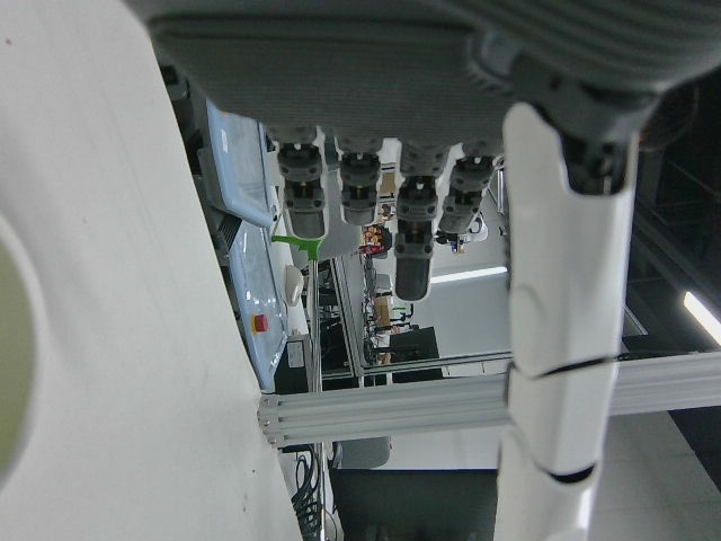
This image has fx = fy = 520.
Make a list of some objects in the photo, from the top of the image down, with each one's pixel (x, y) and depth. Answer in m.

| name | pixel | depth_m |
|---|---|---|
| light blue plastic tray | [238, 143] | 0.675 |
| light blue plastic tray | [255, 285] | 0.895 |
| red emergency stop button | [259, 324] | 0.840 |
| aluminum profile beam | [684, 381] | 0.610 |

